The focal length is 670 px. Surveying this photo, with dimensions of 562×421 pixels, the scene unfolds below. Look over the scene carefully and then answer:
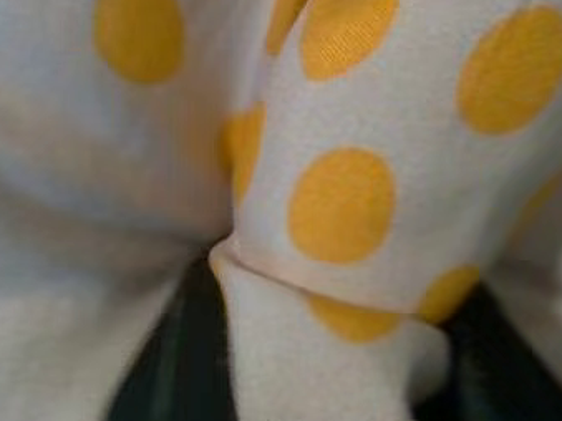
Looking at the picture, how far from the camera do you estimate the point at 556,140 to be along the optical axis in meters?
0.073

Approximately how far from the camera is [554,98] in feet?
0.227

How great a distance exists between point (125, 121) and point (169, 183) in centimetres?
1.1

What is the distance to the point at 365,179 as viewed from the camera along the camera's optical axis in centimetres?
7.0

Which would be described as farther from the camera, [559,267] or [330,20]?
[559,267]

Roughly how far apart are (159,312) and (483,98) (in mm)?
50

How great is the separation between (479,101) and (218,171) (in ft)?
0.118

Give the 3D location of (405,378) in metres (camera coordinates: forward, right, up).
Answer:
(0.073, 0.013, -0.018)

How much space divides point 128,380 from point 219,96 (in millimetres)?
35

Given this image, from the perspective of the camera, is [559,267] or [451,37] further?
[559,267]

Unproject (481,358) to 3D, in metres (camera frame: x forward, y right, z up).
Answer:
(0.076, 0.022, -0.016)

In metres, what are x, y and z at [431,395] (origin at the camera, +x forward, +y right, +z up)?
(0.077, 0.017, -0.021)

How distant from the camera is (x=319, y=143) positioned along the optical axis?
70 mm

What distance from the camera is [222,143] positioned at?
0.282 ft

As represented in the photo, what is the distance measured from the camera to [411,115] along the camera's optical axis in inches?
2.67

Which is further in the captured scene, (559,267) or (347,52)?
(559,267)

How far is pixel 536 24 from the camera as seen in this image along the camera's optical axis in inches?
2.58

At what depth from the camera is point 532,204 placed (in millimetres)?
82

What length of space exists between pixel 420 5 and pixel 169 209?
43 mm

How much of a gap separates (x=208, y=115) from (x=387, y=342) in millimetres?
35

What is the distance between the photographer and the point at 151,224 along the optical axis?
0.091 metres
